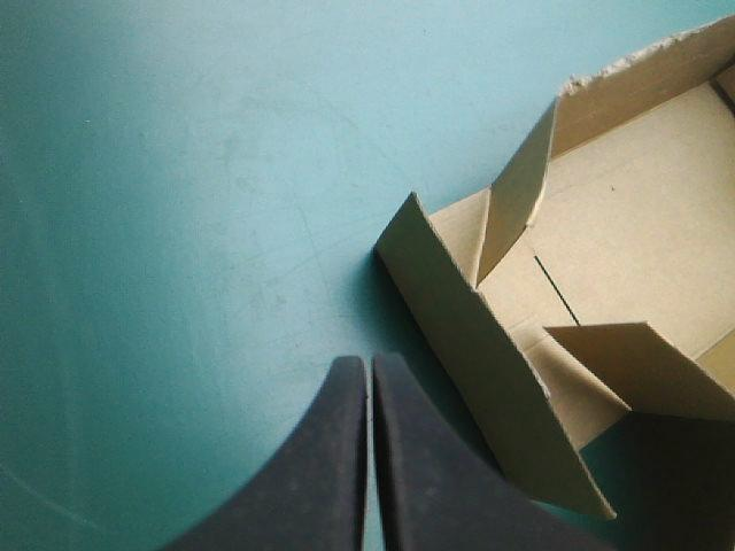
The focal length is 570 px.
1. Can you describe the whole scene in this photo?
An open, brown box with its flaps spread out sits on a plain blue-green surface, running off the right side of the view. Two dark gripper fingers reach in from the bottom edge. The rest of the surface is mostly bare, with a few faint marks.
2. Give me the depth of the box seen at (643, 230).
44.3cm
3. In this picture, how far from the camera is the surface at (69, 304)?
33.4cm
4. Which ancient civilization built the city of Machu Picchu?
The Inca civilization built Machu Picchu.
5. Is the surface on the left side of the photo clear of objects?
Yes, the left side shows only the bare surface.
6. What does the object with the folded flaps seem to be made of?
Brown cardboard.
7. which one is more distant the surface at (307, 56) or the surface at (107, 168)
The surface at (307, 56)
